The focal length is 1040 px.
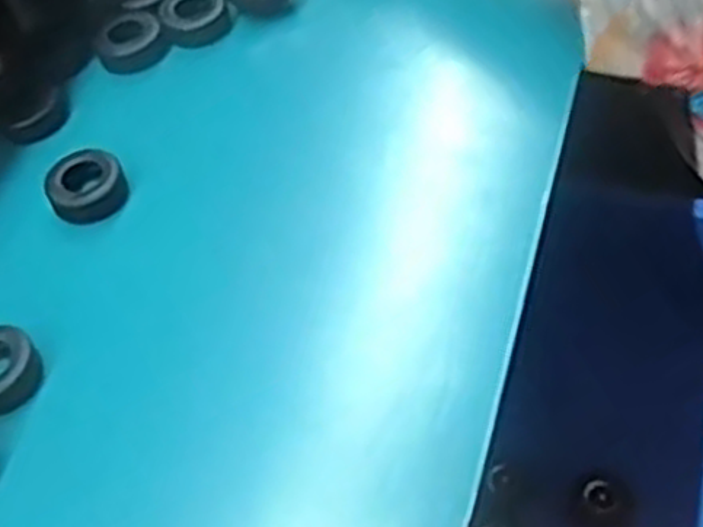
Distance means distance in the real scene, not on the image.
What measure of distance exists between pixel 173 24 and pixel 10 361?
8.81 inches

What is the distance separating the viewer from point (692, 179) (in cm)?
70.8

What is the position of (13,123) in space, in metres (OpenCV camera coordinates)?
(-0.177, -0.074, 0.541)

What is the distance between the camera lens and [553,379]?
63.3 centimetres

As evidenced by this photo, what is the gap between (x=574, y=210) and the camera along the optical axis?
2.094 ft

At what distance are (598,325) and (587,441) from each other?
2.81 inches

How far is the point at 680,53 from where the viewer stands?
46.5 cm

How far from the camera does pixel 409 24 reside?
60.5cm

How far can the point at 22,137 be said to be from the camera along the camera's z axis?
53.5cm

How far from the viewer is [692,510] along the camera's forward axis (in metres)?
0.638

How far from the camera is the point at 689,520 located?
0.636m

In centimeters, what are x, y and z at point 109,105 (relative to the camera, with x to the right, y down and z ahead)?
(-12.7, -8.3, 54.3)

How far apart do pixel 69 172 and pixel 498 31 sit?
0.267m

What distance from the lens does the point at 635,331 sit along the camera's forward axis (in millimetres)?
654

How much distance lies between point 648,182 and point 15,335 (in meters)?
0.420

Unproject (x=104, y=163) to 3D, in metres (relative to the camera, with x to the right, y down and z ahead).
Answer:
(-0.121, -0.049, 0.503)
